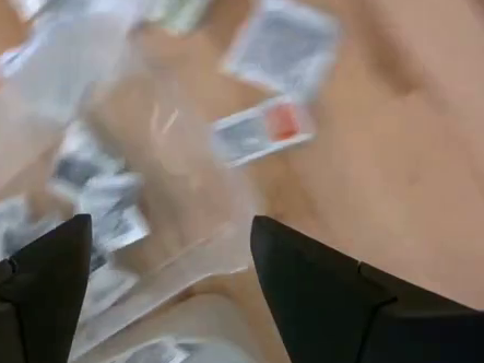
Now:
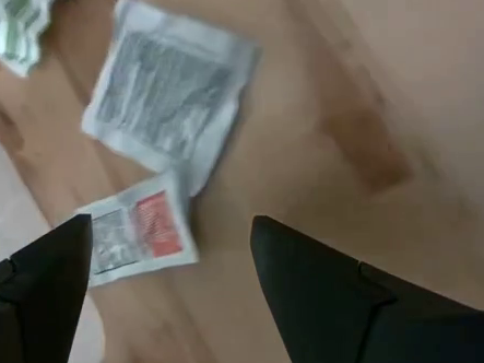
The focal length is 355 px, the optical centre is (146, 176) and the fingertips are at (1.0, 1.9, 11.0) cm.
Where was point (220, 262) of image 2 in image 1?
[322, 141]
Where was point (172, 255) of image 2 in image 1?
[294, 137]
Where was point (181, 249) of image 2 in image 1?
[301, 133]
